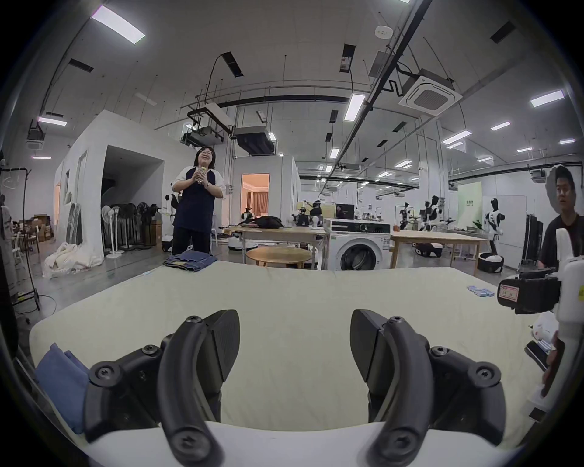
Comparing how far pixel (248, 253) and pixel (254, 285) are from the camera, the nearer is pixel (254, 285).
Measured from the camera, pixel (253, 159) is 6.23 m away.
The estimated depth of pixel (336, 224) from the camera is 1.48 m.
Measured from the camera, pixel (236, 174) is 6.31 m away.
